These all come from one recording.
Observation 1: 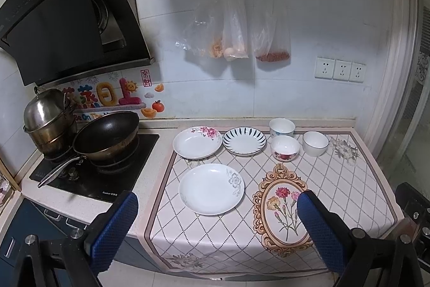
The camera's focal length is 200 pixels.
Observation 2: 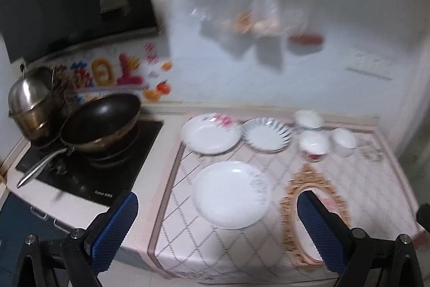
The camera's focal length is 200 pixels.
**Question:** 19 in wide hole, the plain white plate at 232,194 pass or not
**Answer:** yes

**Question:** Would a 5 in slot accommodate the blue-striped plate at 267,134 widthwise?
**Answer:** no

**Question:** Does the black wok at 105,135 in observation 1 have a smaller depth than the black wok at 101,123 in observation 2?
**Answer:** no

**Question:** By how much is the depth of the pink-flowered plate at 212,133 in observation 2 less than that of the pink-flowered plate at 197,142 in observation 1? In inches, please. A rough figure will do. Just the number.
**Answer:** 5

